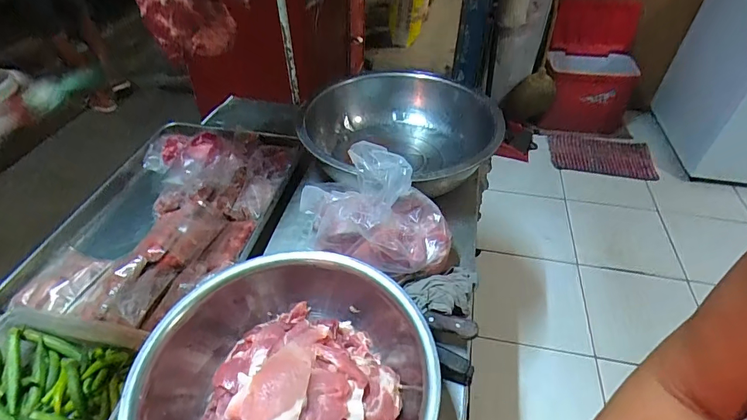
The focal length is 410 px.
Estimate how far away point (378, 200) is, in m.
0.64
